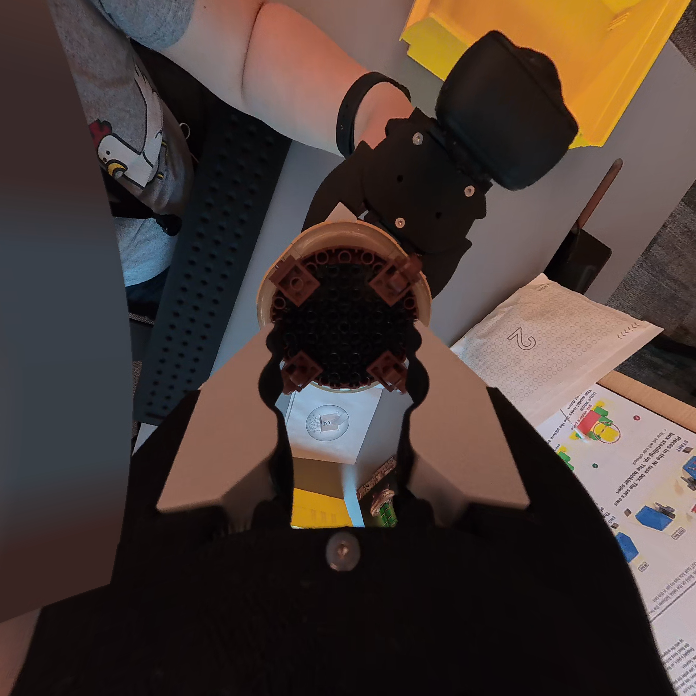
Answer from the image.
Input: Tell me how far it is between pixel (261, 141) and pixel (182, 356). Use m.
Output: Estimated: 0.343 metres.
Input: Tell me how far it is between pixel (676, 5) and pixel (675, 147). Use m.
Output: Estimated: 0.247 metres.
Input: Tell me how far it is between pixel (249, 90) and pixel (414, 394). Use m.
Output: Estimated: 0.354 metres.
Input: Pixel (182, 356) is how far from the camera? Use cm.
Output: Maybe 48.3 centimetres.
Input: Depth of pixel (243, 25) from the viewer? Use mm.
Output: The depth is 267 millimetres.
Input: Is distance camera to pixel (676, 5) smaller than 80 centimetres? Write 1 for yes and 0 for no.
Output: 1
